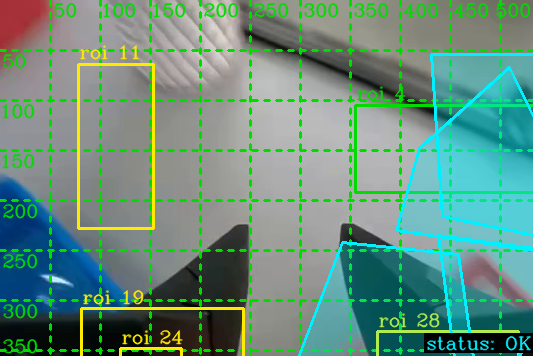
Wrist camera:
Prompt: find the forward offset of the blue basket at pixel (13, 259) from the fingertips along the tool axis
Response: 13.1cm

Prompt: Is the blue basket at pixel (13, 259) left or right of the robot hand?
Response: left

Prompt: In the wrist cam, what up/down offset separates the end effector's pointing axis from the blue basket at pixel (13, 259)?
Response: down: 9.1cm

